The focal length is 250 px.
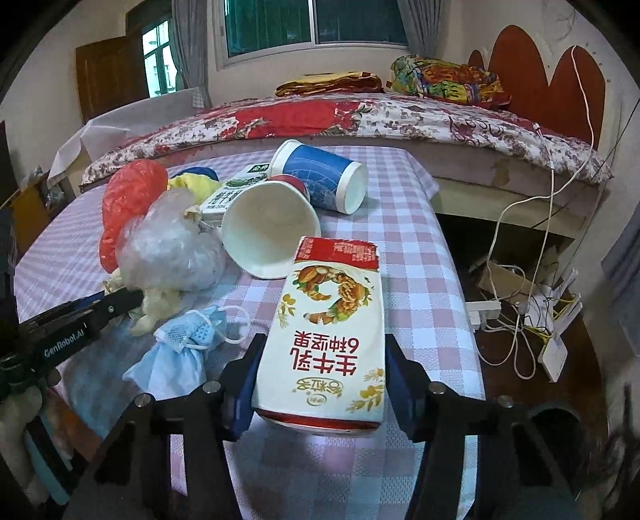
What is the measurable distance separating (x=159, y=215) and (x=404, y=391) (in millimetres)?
174

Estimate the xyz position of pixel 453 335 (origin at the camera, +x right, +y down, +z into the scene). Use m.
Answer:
(0.080, 0.037, 0.133)

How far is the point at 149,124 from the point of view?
941 mm

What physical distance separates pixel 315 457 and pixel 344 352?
56mm

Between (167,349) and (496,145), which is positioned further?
(496,145)

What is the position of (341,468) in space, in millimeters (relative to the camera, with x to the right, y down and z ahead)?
(8, 89, 88)

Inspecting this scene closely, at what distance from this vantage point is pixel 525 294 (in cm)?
57.9

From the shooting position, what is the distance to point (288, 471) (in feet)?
0.289

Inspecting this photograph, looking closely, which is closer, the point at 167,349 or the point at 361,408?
the point at 361,408

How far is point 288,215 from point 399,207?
0.136m

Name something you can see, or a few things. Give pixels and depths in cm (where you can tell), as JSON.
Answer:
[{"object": "blue face mask", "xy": [180, 352], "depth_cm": 11.2}, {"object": "small box", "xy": [232, 192]}, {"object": "bed", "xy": [320, 116], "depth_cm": 44.0}]

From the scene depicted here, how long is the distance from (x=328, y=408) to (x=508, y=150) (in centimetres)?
59.7

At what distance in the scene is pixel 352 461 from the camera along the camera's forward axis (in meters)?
0.090

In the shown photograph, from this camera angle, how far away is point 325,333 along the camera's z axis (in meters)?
0.104

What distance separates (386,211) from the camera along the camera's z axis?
0.787 feet

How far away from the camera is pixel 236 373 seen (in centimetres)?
8.4

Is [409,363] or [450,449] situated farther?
[409,363]

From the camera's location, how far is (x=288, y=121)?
452 mm
